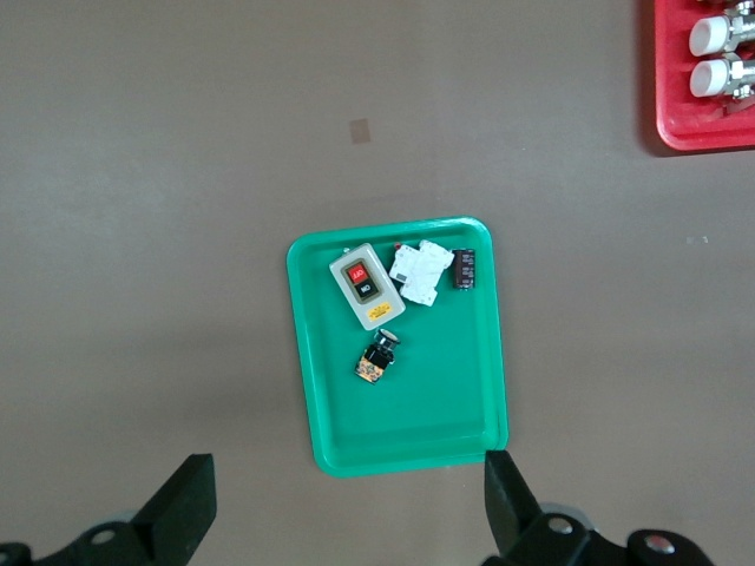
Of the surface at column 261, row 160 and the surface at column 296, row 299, the surface at column 296, row 299 is higher.
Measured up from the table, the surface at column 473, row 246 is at 0.015 meters.
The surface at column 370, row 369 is 0.030 meters above the table.
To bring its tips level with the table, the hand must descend 0.456 meters.
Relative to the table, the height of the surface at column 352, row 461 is 0.017 meters.
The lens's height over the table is 0.612 meters.
